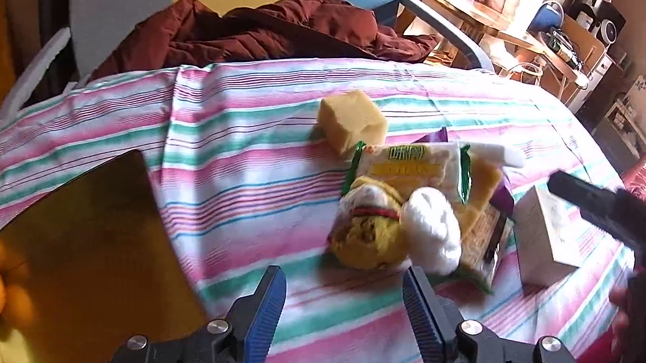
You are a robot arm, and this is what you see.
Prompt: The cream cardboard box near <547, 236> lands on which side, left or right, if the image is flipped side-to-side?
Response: left

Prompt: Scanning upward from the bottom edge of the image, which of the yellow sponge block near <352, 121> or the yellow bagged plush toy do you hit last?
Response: the yellow sponge block

